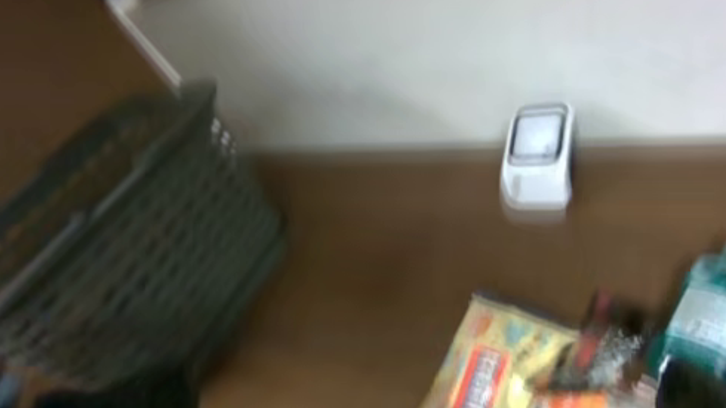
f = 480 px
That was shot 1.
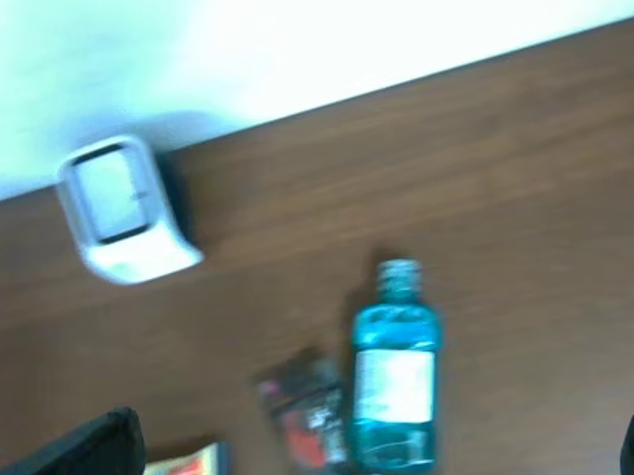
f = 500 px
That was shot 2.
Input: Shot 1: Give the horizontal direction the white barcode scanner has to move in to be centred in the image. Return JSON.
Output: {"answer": "left"}
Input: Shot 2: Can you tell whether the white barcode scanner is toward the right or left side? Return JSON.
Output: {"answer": "left"}
